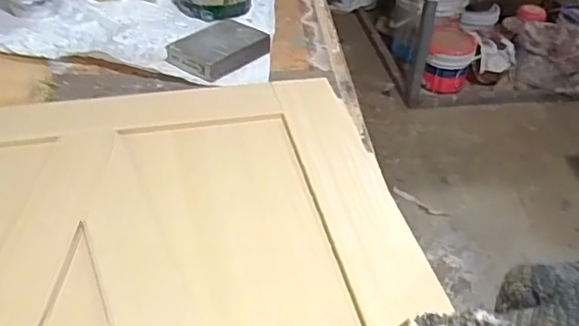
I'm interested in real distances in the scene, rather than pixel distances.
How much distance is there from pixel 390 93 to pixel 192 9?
5.197 ft

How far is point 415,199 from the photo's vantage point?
1693mm

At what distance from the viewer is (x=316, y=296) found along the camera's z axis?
0.303 m

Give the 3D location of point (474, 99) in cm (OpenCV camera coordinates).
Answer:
(74.1, -25.3, 213.7)

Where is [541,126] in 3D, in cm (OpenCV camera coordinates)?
(96.5, -14.0, 204.5)

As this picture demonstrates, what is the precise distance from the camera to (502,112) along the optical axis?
2.093 m

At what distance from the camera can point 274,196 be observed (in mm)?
362

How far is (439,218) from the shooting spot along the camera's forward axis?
1.627 meters

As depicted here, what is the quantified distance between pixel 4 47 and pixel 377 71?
1805 millimetres

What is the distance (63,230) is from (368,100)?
1.892m

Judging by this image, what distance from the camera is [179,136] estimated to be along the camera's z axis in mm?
409

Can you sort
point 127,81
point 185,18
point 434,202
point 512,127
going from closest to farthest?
1. point 127,81
2. point 185,18
3. point 434,202
4. point 512,127

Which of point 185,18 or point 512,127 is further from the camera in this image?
point 512,127

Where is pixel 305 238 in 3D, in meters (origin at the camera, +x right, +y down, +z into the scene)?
(0.010, 0.048, 0.337)

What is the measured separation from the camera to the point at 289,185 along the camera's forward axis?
0.368 m

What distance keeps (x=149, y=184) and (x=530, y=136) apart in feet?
6.263

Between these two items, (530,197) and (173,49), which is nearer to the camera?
(173,49)

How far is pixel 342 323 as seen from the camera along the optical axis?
0.287 metres

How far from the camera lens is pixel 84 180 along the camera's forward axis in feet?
1.214

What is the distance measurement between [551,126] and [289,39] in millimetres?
1714

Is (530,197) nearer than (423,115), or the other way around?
(530,197)

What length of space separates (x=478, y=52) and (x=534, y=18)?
50.9 centimetres

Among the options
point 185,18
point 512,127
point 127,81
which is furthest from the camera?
point 512,127
